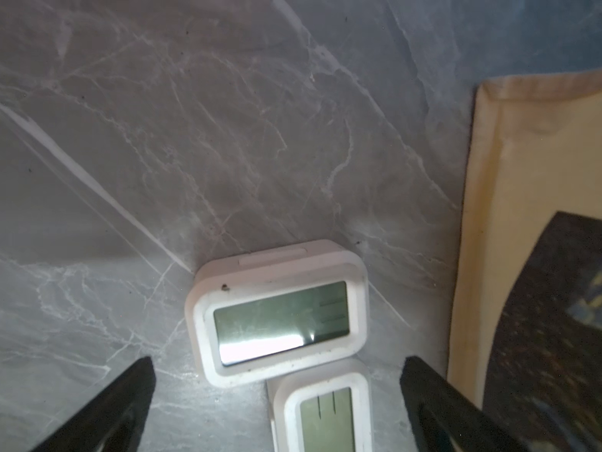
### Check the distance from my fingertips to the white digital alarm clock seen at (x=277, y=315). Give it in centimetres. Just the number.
2.9

